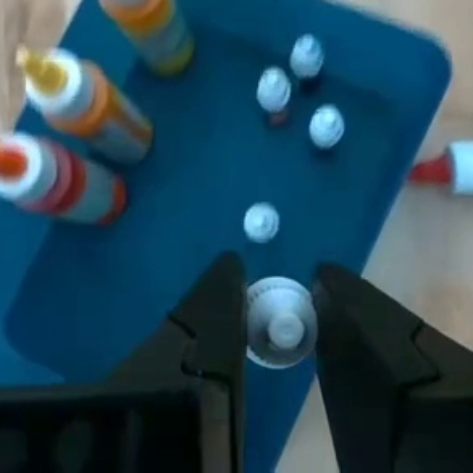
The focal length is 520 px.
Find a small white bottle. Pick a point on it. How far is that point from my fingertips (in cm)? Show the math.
Where the fingertips would meet: pixel (285, 278), depth ≈ 11.0 cm
Small white bottle: pixel (281, 309), depth ≈ 9.7 cm
Forward = object depth - fingertip depth = 9.7 - 11.0 = -1.3 cm
Right of the fingertips ≈ -0.2 cm
Down from the fingertips ≈ 0.3 cm
Distance = √(forward² + right² + down²) = √((-1.3)² + (-0.2)² + 0.3²) = 1.3 cm
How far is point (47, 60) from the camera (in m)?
0.21
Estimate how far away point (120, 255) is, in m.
0.31
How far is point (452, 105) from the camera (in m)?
0.30
